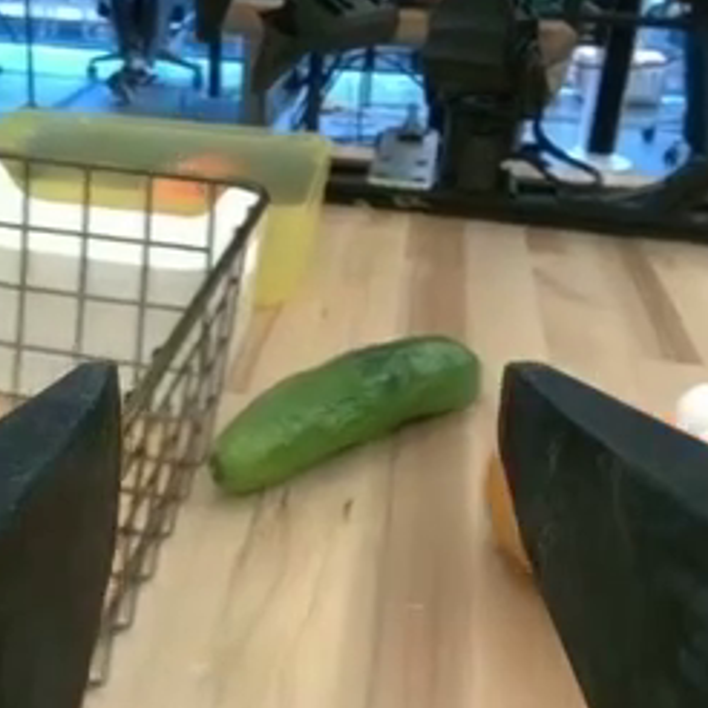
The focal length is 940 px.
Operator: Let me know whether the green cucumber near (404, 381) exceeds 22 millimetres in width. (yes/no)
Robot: yes
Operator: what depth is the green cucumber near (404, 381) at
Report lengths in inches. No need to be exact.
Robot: That's 17 inches.
